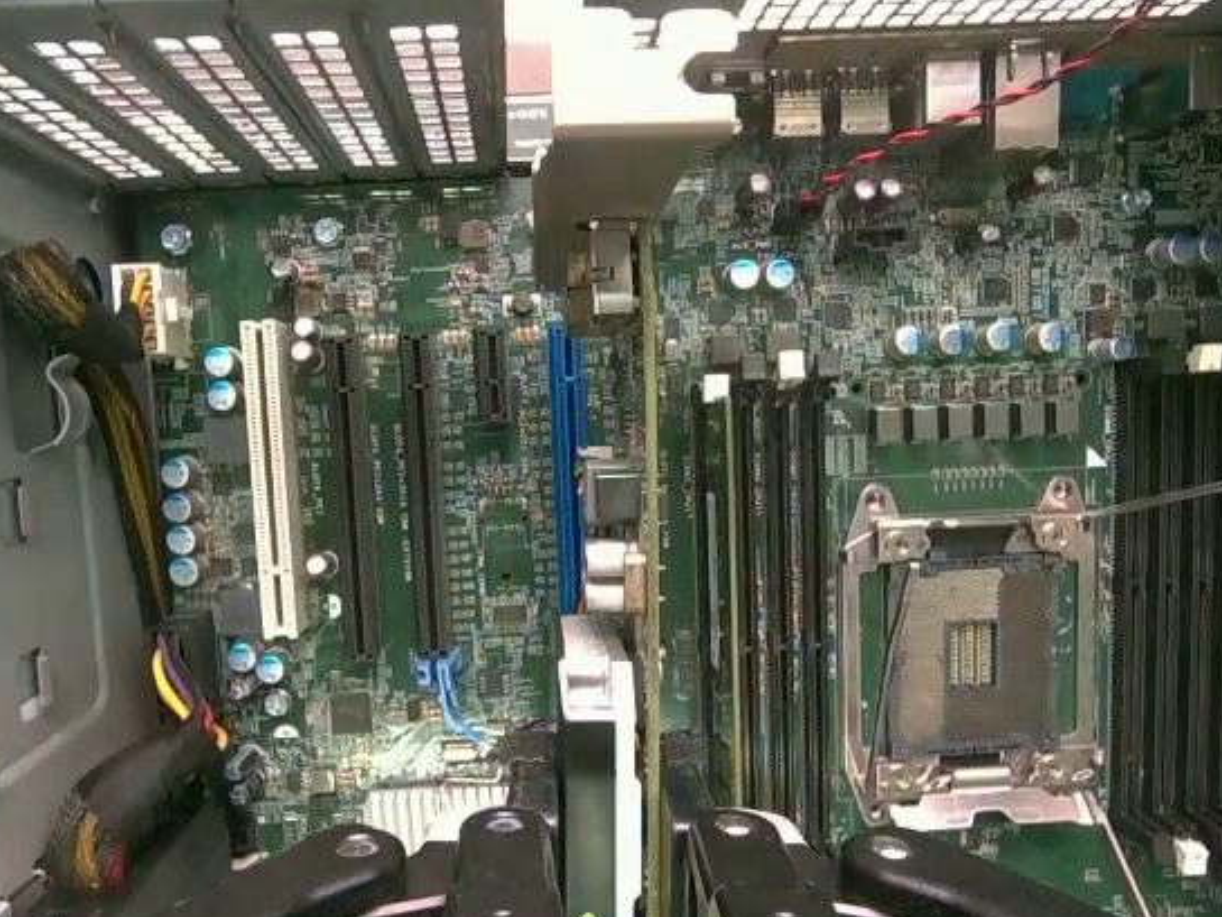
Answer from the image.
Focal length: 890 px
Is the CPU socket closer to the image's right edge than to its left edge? yes
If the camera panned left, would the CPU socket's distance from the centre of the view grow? yes
